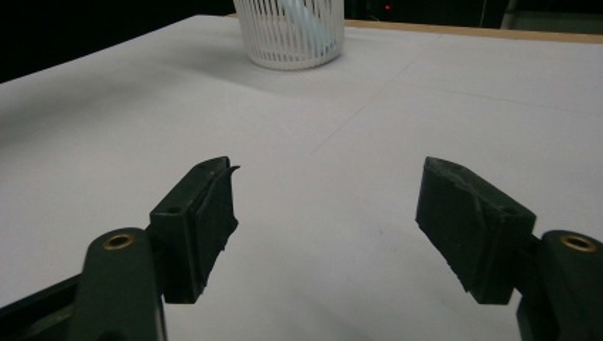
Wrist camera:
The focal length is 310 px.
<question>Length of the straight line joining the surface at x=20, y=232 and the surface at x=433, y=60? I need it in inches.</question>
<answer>15.2</answer>
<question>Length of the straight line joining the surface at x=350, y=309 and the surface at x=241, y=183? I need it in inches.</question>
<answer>4.4</answer>
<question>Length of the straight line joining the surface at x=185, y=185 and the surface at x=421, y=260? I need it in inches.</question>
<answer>4.9</answer>
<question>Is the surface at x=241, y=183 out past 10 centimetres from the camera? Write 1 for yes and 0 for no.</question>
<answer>1</answer>
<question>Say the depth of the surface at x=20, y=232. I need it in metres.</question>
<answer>0.203</answer>
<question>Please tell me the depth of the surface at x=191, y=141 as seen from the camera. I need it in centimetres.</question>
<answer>26.4</answer>
